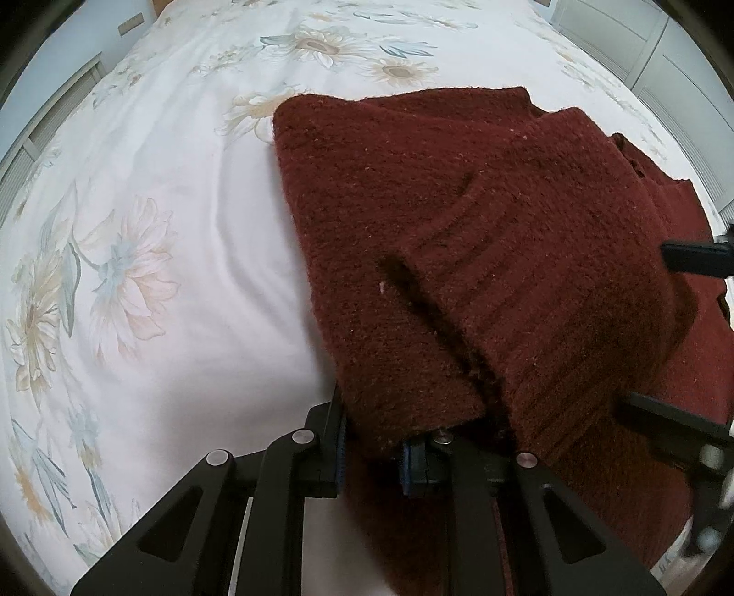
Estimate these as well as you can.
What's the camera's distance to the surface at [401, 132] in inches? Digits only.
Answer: 4.8
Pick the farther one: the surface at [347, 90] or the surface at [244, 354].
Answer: surface at [347, 90]
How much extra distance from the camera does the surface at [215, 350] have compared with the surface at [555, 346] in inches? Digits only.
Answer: 0.9
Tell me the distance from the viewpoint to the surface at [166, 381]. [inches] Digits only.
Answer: 3.8
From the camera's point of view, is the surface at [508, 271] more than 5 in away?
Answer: No
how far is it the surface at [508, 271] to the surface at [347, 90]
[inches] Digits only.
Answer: 7.0
